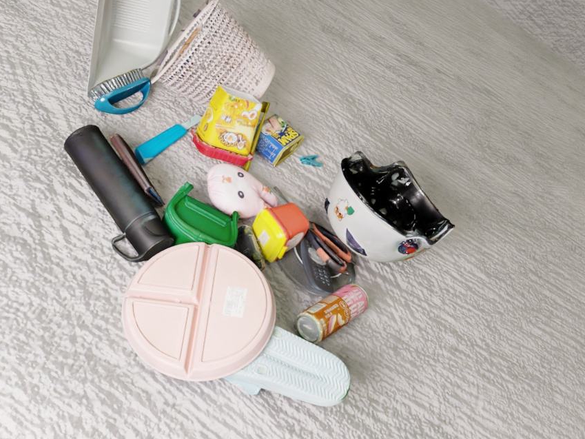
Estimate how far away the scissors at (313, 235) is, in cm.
118.5
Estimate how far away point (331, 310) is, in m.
1.057
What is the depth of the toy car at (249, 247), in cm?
110.2
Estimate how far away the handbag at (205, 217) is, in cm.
107.2
